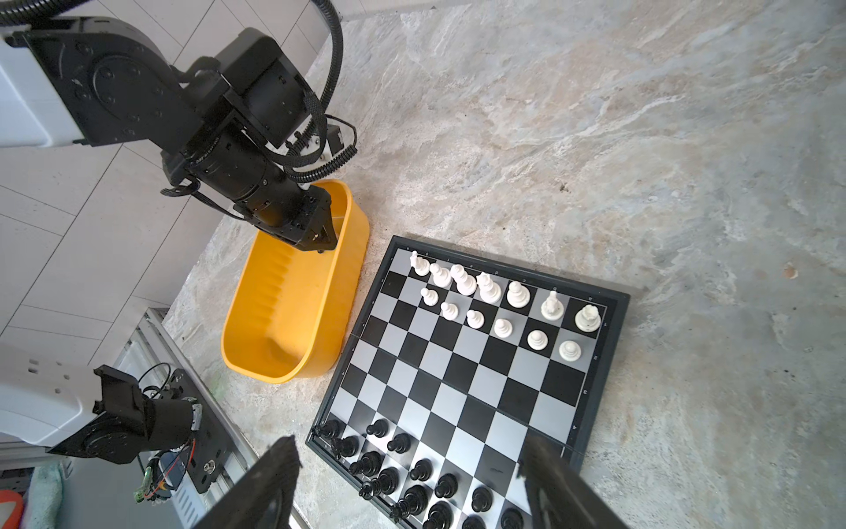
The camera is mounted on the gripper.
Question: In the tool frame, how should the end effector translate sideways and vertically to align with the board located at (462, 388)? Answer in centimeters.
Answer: 5.5 right, 12.0 down

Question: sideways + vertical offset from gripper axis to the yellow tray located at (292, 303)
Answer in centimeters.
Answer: 16.8 left, 13.7 down

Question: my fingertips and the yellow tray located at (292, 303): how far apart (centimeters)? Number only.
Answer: 39.1

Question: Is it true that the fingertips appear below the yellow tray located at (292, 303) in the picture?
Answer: yes

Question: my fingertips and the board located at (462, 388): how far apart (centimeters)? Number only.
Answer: 19.8

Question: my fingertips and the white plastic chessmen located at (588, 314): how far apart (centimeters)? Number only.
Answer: 20.3

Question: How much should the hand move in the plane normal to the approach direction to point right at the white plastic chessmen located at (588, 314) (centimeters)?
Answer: 14.6 right, 3.8 down

